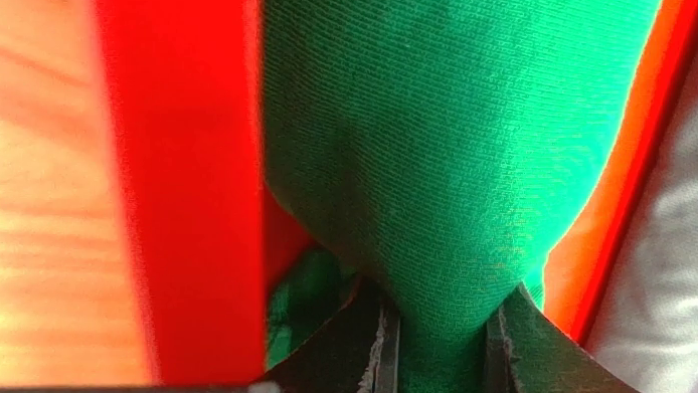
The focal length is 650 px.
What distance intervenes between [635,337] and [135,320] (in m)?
0.176

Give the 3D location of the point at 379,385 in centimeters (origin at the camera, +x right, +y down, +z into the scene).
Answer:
(0.4, 2.2, 7.6)

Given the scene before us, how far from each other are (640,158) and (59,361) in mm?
185

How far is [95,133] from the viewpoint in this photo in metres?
0.143

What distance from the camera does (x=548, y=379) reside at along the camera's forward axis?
0.250 feet

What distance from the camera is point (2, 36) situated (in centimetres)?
12.6

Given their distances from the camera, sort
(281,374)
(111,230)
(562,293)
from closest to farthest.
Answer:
(281,374), (111,230), (562,293)

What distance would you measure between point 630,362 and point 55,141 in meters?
0.211

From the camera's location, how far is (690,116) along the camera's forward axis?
0.660 ft

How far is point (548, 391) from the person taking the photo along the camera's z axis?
0.235ft

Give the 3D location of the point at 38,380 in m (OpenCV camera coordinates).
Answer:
(-0.073, 0.044, 0.169)

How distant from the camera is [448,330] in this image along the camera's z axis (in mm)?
112

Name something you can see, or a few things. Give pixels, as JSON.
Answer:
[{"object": "bright green rolled cloth t-shirt", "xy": [464, 42]}, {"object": "red plastic tray", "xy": [183, 118]}]

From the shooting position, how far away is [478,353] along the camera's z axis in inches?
4.44

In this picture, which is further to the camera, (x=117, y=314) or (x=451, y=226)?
(x=117, y=314)

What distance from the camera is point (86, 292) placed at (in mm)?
163

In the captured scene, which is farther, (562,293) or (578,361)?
(562,293)
